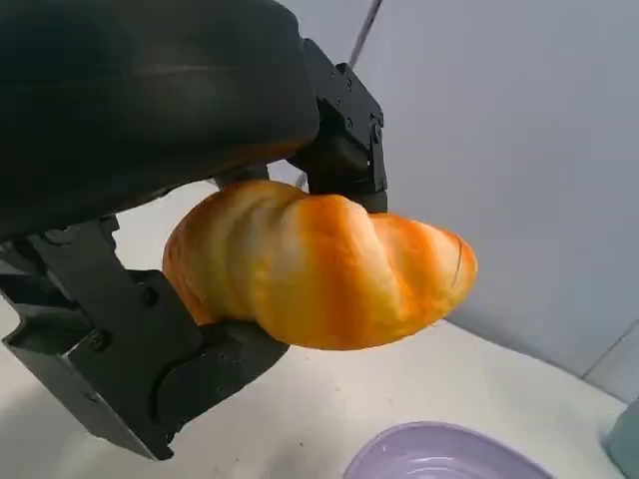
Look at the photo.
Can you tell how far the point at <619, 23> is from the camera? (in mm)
The point at <619, 23> sits about 339 mm away.
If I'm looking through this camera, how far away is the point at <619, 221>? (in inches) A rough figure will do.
The point at <619, 221> sits about 15 in away.
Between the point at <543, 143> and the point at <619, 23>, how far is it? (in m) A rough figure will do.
My estimate is 0.11 m.
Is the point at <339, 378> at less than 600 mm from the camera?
yes
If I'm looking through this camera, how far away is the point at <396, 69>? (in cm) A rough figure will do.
I'd estimate 40 cm.
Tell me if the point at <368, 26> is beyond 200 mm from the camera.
yes
